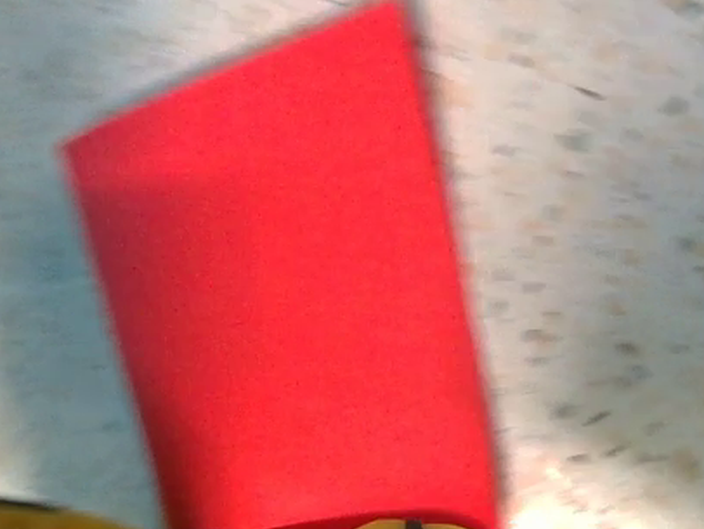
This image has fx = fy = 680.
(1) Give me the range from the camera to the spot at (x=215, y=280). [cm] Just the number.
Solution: 15.0
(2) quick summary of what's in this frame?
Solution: A flat, bright red four-sided piece lies on a pale speckled surface, with bits of yellow showing at the bottom edge.
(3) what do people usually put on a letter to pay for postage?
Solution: A stamp
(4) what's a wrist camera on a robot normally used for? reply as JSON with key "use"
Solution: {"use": "seeing objects up close to guide grasping"}
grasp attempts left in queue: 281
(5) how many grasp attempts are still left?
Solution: 281 grasp attempts
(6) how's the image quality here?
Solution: Blurry and a bit grainy
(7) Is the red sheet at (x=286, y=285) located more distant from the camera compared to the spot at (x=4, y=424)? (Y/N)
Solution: N.
